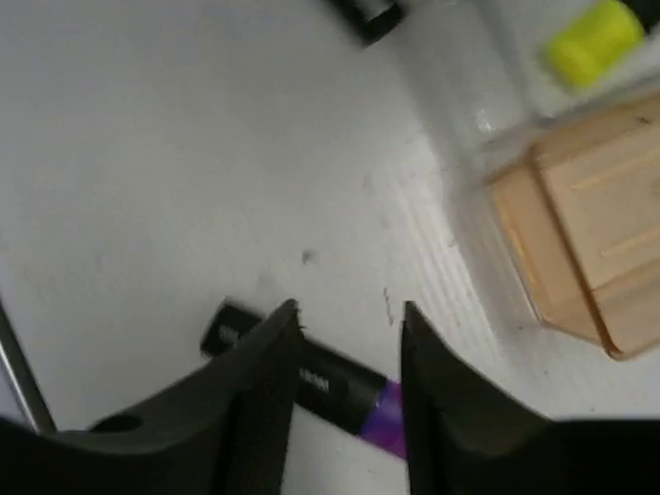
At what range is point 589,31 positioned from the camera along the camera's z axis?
0.246m

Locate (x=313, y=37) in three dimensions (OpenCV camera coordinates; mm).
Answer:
(-7, -89, 257)

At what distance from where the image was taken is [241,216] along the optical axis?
0.254 metres

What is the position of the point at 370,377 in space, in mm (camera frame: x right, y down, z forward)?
(17, 52, 242)

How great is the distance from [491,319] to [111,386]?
16.0 centimetres

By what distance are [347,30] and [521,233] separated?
11.6 cm

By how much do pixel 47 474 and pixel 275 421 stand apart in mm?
69

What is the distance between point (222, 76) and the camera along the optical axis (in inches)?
10.06

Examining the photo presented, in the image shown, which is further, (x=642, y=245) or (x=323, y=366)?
(x=642, y=245)

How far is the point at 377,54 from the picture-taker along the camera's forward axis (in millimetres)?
258

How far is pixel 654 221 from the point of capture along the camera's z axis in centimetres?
26.1

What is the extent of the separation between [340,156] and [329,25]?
0.185 ft

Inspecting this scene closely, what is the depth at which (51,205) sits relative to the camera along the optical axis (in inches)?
9.90

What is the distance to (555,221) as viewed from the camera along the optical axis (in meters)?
0.260

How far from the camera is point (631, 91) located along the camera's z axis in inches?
10.31

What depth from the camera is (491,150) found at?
25.9 centimetres

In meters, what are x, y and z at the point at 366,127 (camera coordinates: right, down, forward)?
(0.016, -0.051, 0.257)

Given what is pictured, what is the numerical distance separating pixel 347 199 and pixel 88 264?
0.357 ft

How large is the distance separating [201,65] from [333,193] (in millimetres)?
76
